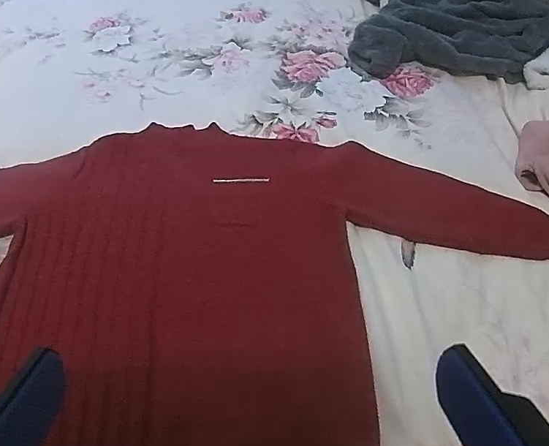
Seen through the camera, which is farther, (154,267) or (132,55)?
(132,55)

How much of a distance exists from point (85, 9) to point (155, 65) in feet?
1.512

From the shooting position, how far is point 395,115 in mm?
750

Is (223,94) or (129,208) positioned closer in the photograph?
(129,208)

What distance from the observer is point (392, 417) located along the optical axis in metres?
0.412

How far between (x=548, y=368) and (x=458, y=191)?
28.9cm

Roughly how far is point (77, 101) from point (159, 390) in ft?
2.093

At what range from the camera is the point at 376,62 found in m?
0.844

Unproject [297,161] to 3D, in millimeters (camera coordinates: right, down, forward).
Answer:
(36, -93, 676)

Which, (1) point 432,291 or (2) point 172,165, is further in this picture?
(2) point 172,165

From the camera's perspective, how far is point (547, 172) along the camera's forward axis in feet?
1.987

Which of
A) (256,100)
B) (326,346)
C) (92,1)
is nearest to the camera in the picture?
(326,346)

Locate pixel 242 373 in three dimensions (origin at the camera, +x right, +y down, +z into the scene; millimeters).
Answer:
(-32, 154, 440)

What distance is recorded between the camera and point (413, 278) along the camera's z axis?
1.735 feet

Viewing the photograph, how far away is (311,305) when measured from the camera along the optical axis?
1.641 feet

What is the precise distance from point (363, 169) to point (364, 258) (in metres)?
0.166

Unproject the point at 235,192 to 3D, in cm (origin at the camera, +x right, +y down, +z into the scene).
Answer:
(-5.6, -4.3, 63.2)

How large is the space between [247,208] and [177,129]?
0.742 ft

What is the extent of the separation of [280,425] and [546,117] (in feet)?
2.352

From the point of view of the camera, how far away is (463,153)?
680 mm

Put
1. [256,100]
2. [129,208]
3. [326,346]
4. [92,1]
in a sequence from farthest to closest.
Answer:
[92,1], [256,100], [129,208], [326,346]

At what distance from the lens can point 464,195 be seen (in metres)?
0.613

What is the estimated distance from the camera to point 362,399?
1.392 feet
